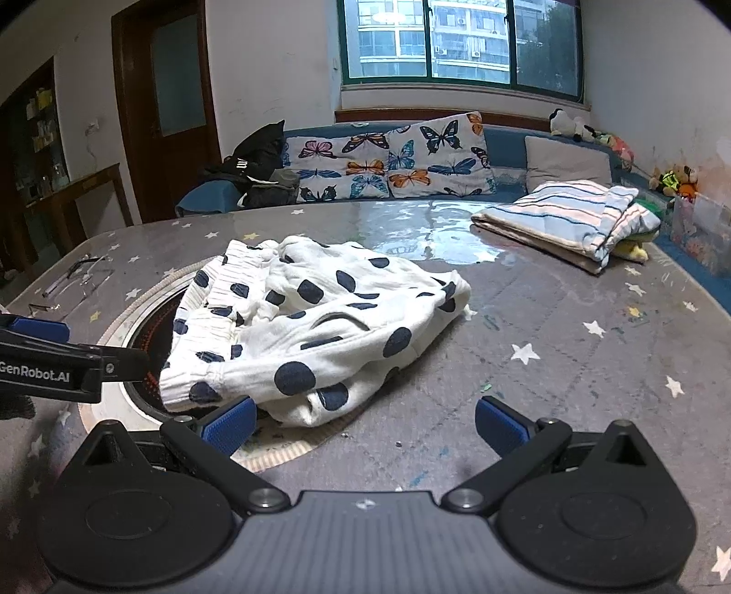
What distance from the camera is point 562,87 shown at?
2.000 metres

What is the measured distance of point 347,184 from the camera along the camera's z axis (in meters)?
1.646

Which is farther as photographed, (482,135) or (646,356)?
(482,135)

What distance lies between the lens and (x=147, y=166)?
2.069 meters

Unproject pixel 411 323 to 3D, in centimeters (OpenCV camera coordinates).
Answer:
(2.6, 0.4, 19.6)

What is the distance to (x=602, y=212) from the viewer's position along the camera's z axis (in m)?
0.336

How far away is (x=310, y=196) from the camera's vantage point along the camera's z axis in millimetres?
1628

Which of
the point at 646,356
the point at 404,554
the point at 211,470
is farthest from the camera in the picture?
the point at 646,356

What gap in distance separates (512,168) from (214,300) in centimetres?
195.9

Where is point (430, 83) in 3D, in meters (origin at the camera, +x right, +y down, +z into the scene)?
(0.471, -1.732, 2.067)

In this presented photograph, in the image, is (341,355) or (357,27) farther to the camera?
(357,27)

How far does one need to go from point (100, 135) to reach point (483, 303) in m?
3.017

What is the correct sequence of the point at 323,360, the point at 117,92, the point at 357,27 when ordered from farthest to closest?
the point at 357,27, the point at 117,92, the point at 323,360

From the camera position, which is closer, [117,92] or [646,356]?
[646,356]

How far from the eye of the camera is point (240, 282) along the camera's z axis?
292 mm

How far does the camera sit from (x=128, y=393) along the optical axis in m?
0.223

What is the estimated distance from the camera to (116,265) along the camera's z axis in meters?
0.435

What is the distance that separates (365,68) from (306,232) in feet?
8.205

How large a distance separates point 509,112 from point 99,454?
9.061 ft

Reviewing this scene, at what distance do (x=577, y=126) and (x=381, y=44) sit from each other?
1590 mm

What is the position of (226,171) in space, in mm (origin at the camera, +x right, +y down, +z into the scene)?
(-692, -717, 1470)

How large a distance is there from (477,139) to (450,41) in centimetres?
124.4

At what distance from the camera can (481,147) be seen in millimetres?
1623
